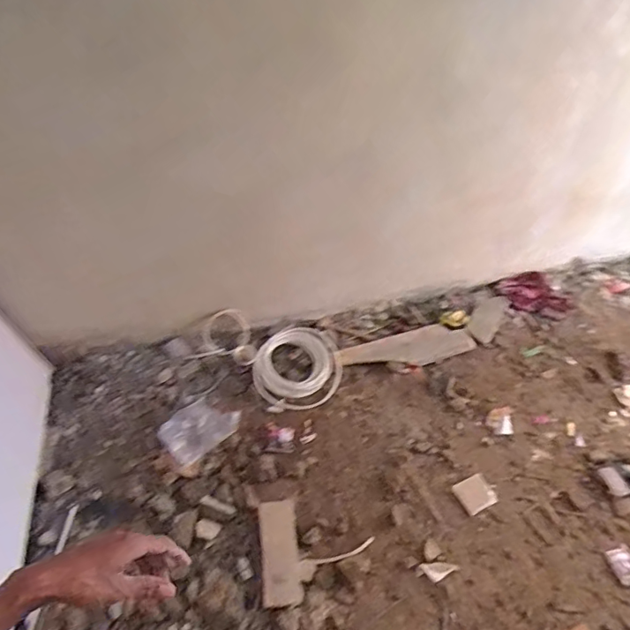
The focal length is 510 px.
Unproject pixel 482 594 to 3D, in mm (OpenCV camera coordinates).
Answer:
(462, 773, 1407)

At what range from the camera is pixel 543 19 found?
4.784 feet

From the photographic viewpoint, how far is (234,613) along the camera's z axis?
52.40 inches

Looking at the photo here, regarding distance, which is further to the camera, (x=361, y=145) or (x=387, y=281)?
(x=387, y=281)

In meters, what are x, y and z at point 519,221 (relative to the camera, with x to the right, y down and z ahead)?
(0.781, -0.358, 1.988)

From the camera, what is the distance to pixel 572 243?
6.983 feet

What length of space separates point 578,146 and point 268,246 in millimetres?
1122

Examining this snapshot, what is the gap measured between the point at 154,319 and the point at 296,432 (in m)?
0.653

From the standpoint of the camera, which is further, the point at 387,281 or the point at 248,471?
the point at 387,281

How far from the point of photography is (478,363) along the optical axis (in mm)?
1937

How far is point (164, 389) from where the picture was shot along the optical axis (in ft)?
5.910

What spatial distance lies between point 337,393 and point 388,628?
30.01 inches

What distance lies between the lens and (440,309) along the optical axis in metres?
2.076

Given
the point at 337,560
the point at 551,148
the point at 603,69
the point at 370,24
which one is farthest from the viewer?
the point at 551,148

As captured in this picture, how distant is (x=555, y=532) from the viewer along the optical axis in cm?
152.8

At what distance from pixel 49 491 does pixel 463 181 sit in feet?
5.627

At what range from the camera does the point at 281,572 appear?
141.8 centimetres

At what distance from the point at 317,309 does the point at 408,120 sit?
797mm

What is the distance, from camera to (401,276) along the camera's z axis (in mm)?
2097

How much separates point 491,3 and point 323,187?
2.249ft

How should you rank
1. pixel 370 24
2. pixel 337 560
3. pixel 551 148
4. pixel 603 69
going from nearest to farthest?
pixel 370 24 → pixel 337 560 → pixel 603 69 → pixel 551 148

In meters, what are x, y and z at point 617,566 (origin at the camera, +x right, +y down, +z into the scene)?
(0.860, 0.715, 1.457)

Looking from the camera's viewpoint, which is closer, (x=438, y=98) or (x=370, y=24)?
(x=370, y=24)
